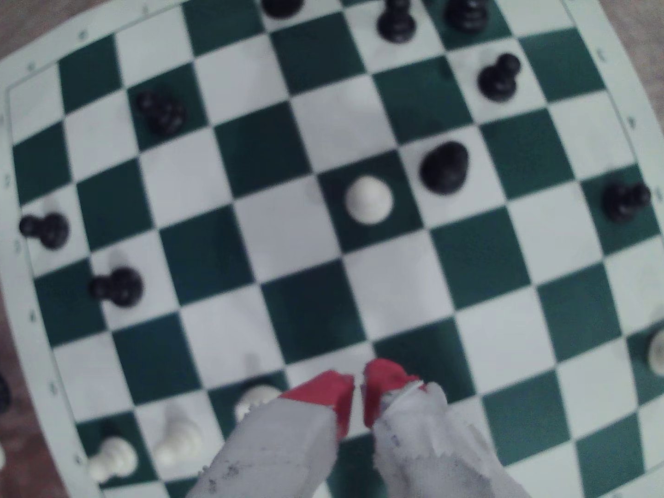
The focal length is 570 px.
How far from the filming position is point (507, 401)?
0.226 metres

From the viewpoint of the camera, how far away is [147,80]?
252 mm

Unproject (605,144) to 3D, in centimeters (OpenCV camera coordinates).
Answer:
(12.7, -4.9, 23.1)

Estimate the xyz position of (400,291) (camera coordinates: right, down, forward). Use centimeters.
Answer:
(2.8, 1.7, 23.4)

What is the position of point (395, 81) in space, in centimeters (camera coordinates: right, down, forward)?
(2.8, -7.4, 24.2)

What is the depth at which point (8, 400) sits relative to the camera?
24.1cm

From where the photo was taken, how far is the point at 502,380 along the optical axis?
227 millimetres

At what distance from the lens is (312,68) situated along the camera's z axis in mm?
245

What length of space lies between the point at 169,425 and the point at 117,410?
2.7 cm

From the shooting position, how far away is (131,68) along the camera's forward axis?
25.3 centimetres

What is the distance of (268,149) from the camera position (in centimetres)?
24.3

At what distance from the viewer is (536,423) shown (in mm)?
224

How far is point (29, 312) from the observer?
0.246 metres

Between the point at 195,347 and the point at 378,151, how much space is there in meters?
0.115

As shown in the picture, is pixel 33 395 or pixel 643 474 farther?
pixel 33 395

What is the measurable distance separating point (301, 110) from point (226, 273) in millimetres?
78

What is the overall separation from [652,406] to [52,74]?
13.71 inches

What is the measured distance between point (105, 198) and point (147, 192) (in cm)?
2.2

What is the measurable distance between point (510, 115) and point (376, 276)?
9.4cm
